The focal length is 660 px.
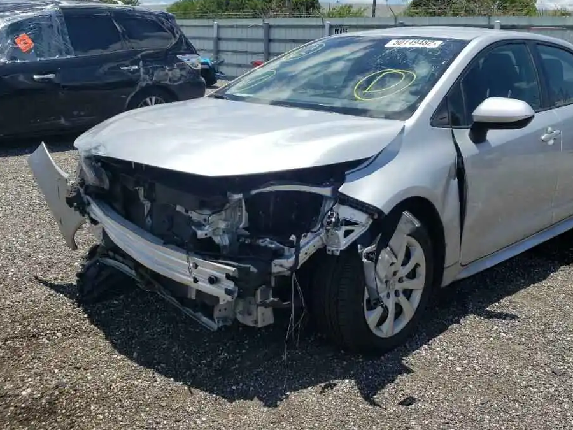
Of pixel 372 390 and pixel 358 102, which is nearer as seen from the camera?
pixel 372 390

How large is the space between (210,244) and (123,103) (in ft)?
19.7

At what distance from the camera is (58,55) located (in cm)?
812

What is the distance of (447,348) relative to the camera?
138 inches

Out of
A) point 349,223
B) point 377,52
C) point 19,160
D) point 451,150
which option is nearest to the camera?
point 349,223

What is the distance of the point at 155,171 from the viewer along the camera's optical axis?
3.28m

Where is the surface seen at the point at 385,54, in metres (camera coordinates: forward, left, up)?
(4.10, -0.63, 1.01)

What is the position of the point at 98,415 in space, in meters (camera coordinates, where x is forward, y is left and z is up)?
(2.91, 0.80, -0.85)

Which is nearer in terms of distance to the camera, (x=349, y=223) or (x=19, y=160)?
(x=349, y=223)

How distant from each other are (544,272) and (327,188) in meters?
2.40

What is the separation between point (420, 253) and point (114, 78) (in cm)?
616

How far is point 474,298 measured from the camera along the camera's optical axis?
4159mm

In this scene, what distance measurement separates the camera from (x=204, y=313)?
3.20 metres

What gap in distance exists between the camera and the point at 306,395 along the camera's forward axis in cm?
305

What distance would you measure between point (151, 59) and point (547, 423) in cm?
734

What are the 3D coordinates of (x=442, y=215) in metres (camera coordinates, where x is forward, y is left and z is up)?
(3.46, -0.83, 0.00)

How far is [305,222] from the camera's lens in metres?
3.12

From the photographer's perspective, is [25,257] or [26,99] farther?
[26,99]

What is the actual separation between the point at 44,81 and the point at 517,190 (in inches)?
235

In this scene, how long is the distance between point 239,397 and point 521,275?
8.06 feet

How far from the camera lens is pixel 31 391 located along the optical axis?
308 centimetres

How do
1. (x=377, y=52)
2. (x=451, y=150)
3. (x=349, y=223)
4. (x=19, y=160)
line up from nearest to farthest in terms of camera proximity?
(x=349, y=223)
(x=451, y=150)
(x=377, y=52)
(x=19, y=160)

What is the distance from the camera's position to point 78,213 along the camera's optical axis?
154 inches
